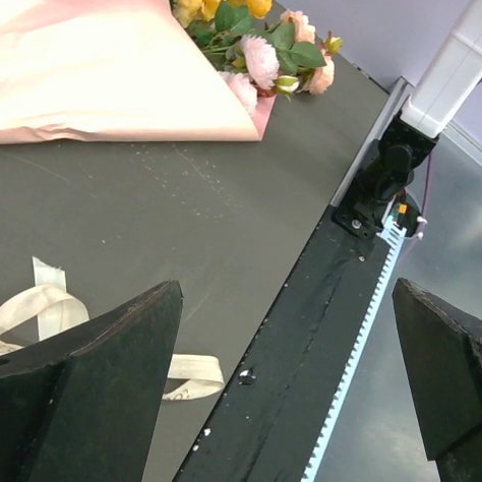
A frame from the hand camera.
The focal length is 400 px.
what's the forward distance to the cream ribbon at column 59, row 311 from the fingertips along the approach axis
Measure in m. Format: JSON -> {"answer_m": 0.095}
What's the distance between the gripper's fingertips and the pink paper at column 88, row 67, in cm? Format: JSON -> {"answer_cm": 40.2}
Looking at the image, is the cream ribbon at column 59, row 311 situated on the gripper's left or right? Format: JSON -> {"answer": "left"}
